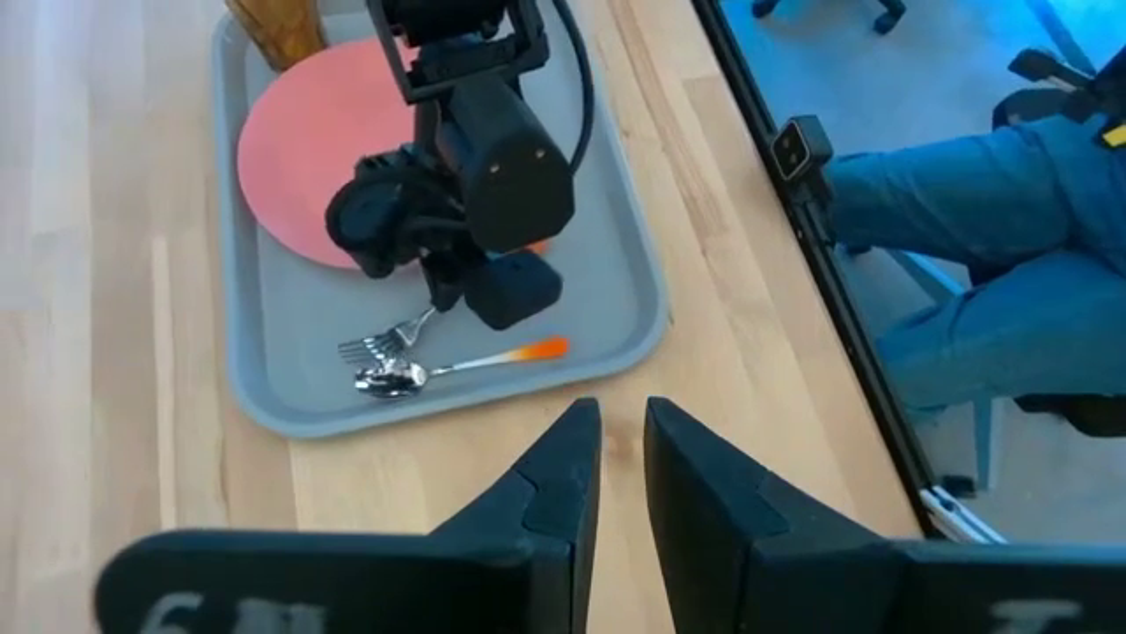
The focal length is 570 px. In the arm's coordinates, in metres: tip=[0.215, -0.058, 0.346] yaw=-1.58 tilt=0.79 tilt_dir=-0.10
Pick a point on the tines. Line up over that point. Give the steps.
Tines: pixel (373, 344)
Spot straight below the gripper: (541, 546)
Gap right in the image ≈ -0.142 m
Gap up in the image ≈ 0.155 m
Image right, in the arm's axes = (cos(yaw), sin(yaw)) = (cos(-1.58), sin(-1.58)) = (-0.009, -1.000)
Image up, in the arm's axes = (-sin(yaw), cos(yaw)) = (1.000, -0.009)
Move = gap right · image right + gap up · image up = -0.142 · (-0.009, -1.000) + 0.155 · (1.000, -0.009) = (0.156, 0.141) m
New position = tip + move = (0.215, -0.058) + (0.156, 0.141) = (0.371, 0.083) m
Distance to move = √(0.156² + 0.141²) = 0.210 m
Already lined up (within 0.02 m)? 0.210 ≥ 0.02, so no
